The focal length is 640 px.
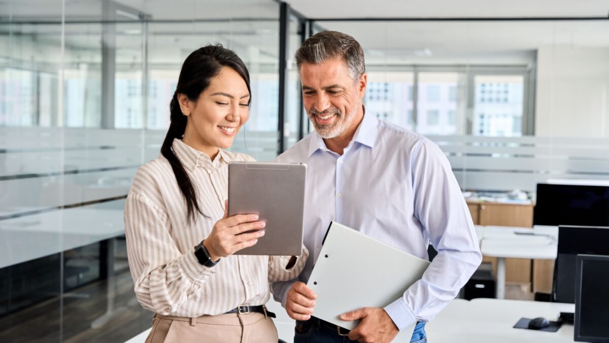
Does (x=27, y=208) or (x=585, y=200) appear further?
(x=585, y=200)

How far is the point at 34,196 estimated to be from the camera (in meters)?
3.13

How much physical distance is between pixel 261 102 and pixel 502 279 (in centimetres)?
287

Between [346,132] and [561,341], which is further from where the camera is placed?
[561,341]

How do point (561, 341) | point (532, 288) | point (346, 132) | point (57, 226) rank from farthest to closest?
1. point (532, 288)
2. point (57, 226)
3. point (561, 341)
4. point (346, 132)

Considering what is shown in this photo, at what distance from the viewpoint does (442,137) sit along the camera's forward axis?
769 cm

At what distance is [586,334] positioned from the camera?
2215 mm

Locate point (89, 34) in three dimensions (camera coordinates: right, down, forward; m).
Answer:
(-1.19, -0.76, 3.54)

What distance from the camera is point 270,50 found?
6.73m

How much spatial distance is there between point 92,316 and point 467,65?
5326mm

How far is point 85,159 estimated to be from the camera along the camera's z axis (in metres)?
3.56

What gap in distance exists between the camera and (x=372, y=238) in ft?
5.65

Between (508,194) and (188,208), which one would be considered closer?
(188,208)

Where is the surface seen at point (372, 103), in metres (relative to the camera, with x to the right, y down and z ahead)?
(0.84, -0.84, 7.93)

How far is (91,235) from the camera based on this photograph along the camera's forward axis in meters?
3.72

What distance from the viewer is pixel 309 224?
1.87 meters

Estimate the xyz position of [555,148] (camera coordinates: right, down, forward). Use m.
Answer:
(2.90, -0.26, 7.43)

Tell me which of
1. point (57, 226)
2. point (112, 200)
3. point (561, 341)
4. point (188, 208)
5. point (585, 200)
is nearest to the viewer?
point (188, 208)

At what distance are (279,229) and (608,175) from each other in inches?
267

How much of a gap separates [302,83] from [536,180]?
632cm

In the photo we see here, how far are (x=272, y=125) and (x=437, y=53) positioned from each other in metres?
2.28

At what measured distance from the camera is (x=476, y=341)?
2.77 metres

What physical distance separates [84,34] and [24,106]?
0.70m
